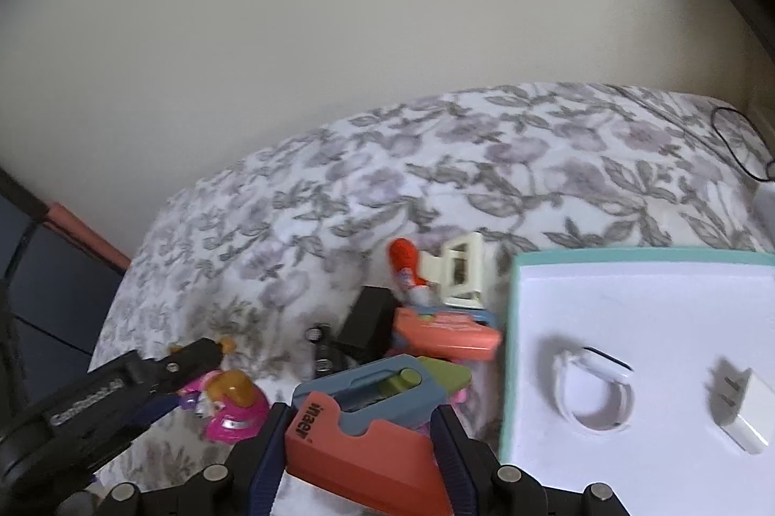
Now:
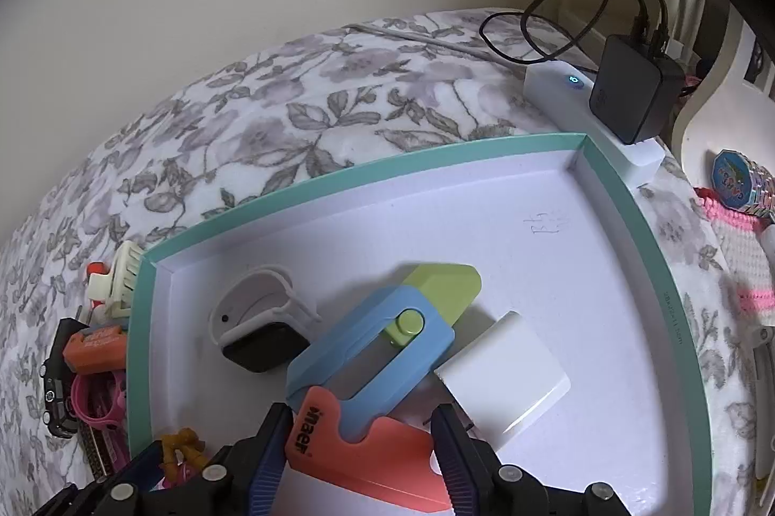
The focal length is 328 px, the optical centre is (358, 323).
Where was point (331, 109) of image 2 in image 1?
[639, 176]
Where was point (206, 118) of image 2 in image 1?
[507, 135]
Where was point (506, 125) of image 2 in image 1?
[747, 232]
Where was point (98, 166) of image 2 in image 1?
[350, 141]
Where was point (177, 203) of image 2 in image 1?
[515, 212]
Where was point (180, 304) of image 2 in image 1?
[536, 312]
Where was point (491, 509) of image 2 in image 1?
on the gripper
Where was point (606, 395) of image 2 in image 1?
out of view
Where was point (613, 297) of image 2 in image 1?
out of view
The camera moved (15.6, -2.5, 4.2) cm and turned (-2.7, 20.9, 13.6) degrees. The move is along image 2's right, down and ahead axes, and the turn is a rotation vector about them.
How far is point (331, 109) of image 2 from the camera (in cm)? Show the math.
In image 1: (639, 176)
Lens distortion: too large to triangulate
Depth by eye ≈ 21.7 cm
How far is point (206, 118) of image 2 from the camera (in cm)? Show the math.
In image 1: (507, 135)
Lens distortion: too large to triangulate
Depth by eye ≈ 26.3 cm
